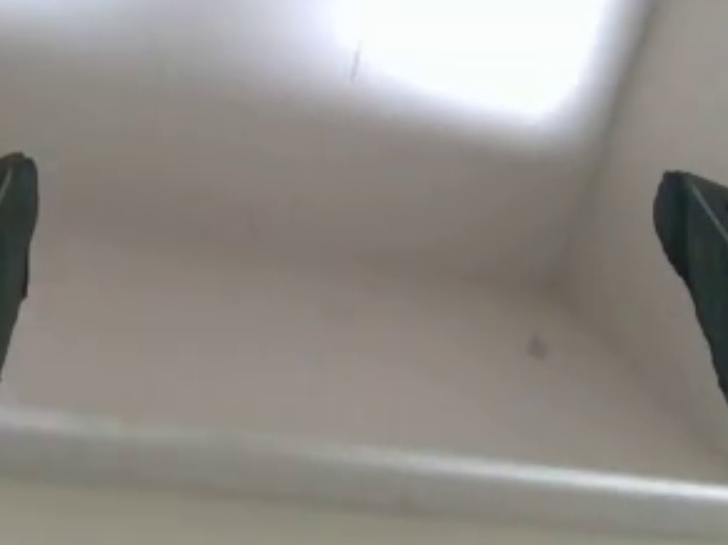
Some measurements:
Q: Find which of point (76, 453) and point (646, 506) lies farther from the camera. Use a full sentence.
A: Between point (76, 453) and point (646, 506), the greater distance from the camera belongs to point (646, 506).
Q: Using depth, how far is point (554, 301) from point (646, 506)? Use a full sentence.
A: Point (646, 506) lies at a distance from point (554, 301) of about 0.115 m.
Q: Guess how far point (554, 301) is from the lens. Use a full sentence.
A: The camera sees point (554, 301) at a depth of 0.327 m.
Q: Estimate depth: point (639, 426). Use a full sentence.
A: As far as I can tell, point (639, 426) is 0.249 m from the camera.
